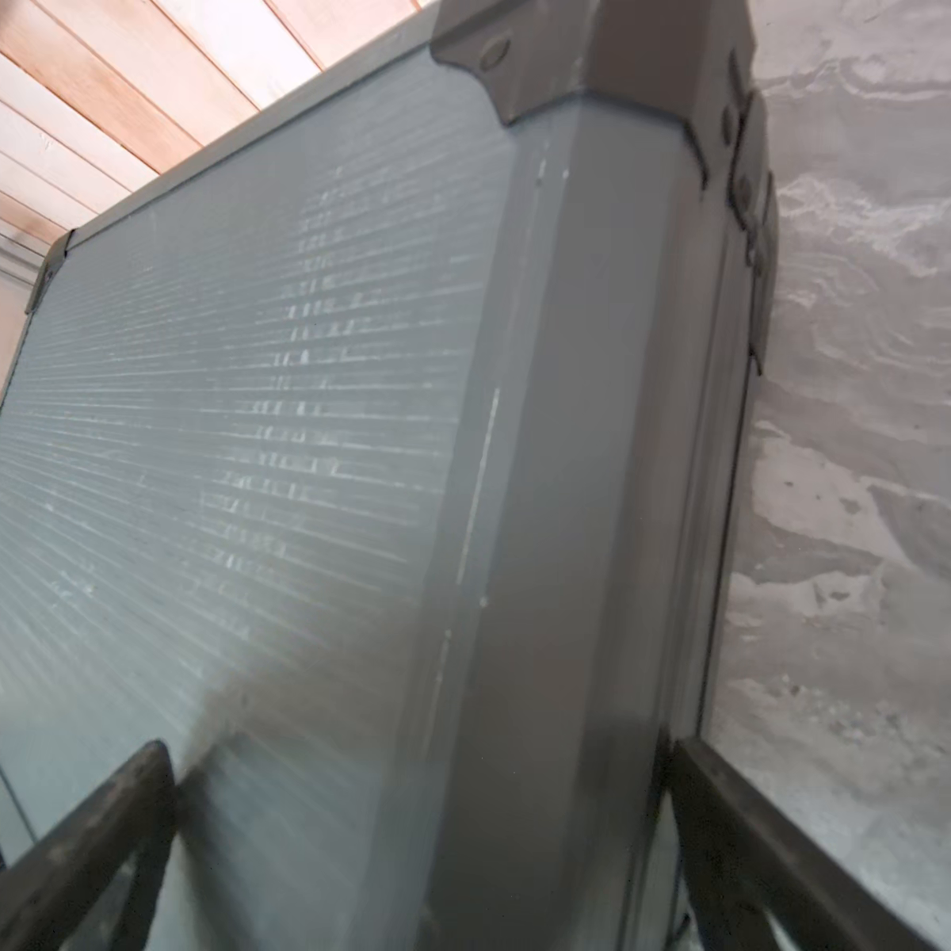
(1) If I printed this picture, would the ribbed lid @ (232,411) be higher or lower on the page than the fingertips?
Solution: In the picture, the ribbed lid @ (232,411) appears higher than the fingertips.
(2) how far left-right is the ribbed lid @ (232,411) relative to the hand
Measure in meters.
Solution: 0.045 meters to the left to line up with the ribbed lid @ (232,411).
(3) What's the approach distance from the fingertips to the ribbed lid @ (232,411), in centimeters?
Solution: 5.1 centimeters from the fingertips.
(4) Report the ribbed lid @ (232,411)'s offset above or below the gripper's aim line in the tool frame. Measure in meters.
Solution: In the tool frame, the vertical correction needed to align with the ribbed lid @ (232,411) is 0.045 meters up.
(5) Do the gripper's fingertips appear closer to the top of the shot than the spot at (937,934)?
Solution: Yes.
